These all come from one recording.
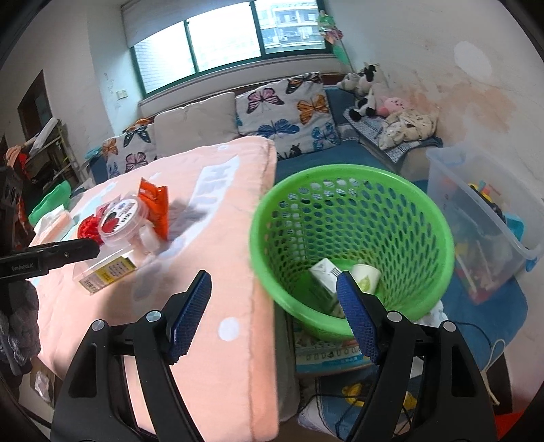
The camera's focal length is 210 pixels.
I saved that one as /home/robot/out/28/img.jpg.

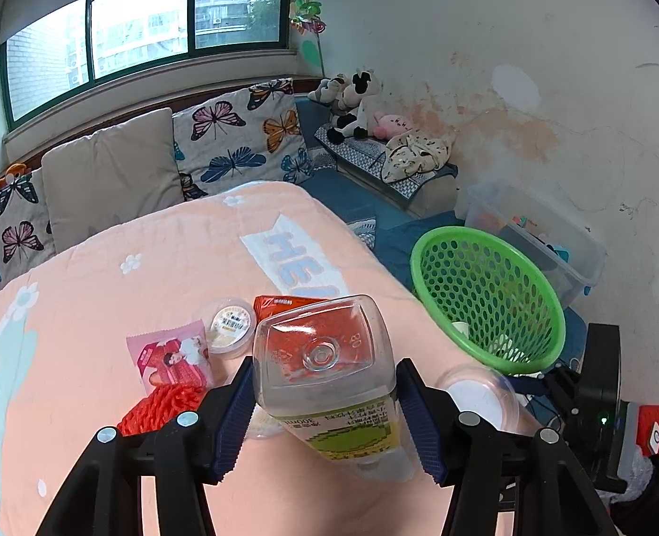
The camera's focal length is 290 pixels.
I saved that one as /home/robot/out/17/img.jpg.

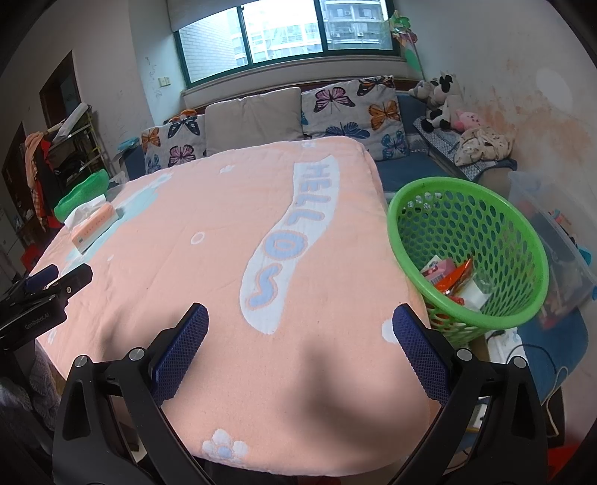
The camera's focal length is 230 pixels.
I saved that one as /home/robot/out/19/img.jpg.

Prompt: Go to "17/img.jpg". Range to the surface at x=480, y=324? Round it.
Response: In camera coordinates, the surface at x=480, y=324 has a depth of 53 cm.

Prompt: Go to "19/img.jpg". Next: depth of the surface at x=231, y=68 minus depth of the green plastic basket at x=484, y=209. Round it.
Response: The depth gap between the green plastic basket at x=484, y=209 and the farther surface at x=231, y=68 is 134 cm.

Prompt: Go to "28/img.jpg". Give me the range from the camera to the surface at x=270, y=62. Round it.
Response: The surface at x=270, y=62 appears at a camera distance of 154 cm.

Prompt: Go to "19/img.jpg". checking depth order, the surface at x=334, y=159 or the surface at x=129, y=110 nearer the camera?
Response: Comparing the surface at x=334, y=159 and the surface at x=129, y=110, the smaller distance from the camera belongs to the surface at x=334, y=159.

